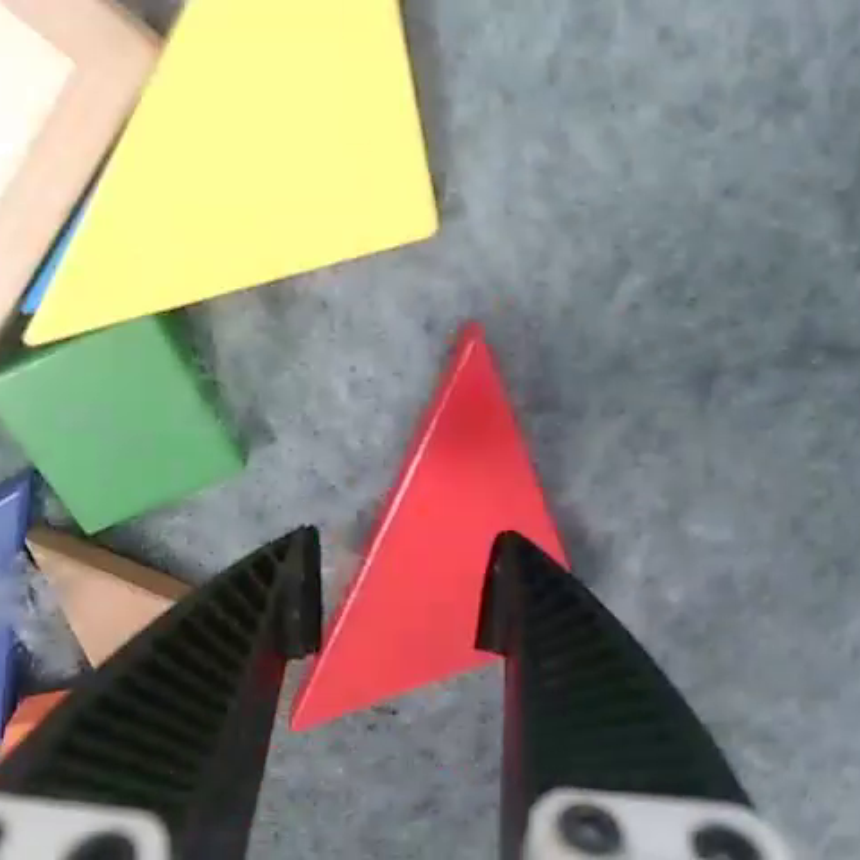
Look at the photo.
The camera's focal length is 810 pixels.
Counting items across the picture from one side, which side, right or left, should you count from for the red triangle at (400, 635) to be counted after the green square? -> Left.
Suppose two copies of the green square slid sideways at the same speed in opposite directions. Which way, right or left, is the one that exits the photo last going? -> Right.
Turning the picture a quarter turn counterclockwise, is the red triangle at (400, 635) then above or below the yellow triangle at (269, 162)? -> Above.
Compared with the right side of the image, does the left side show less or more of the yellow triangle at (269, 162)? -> More.
